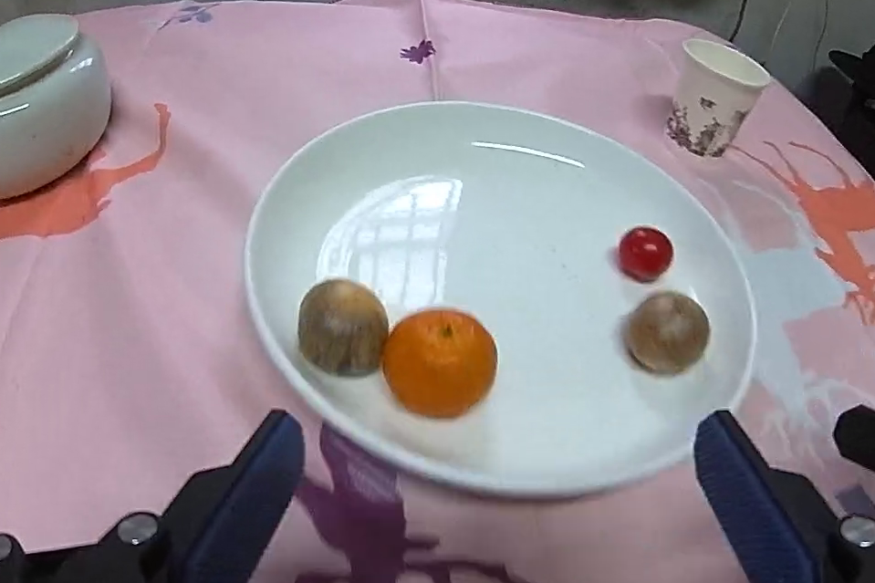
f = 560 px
(1) When rendering a z-buffer whose values increase with distance from the camera, which has the smaller value, the paper cup or the brown fruit seen at 343,327?
Solution: the brown fruit
(2) Would the paper cup lead if the brown fruit seen at 343,327 and the paper cup got reeled in toward the camera together?
Solution: no
(3) Is the small red fruit seen at 646,255's pixel column index in the image higher than the brown fruit seen at 343,327's?
Solution: yes
(4) With y pointing up, when moving the mouse from the paper cup to the brown fruit seen at 343,327, is the vertical offset positive or negative?
Solution: negative
(5) To retreat from the paper cup, should a gripper at the image's centre head left or right in the picture?
Solution: left
(6) If this image were shown on a transparent display and viewed from its front, is the brown fruit seen at 343,327 to the right or left of the paper cup?
Solution: left
